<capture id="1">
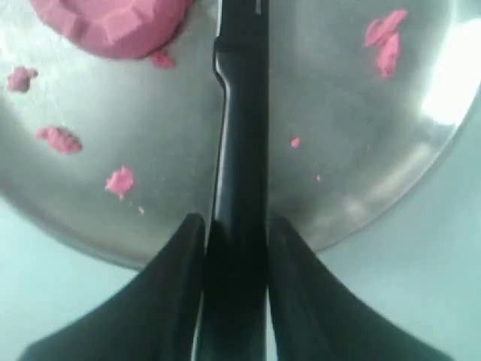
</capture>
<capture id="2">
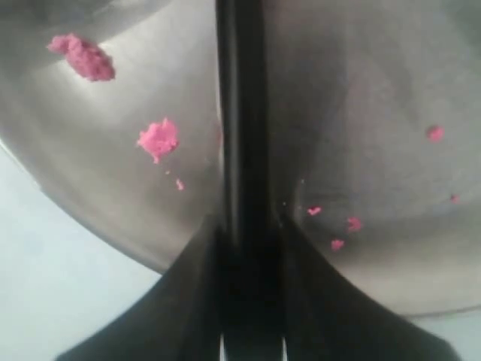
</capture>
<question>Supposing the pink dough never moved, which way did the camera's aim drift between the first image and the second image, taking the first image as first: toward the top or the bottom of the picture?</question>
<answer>the bottom</answer>
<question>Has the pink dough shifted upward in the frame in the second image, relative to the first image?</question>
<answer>yes</answer>
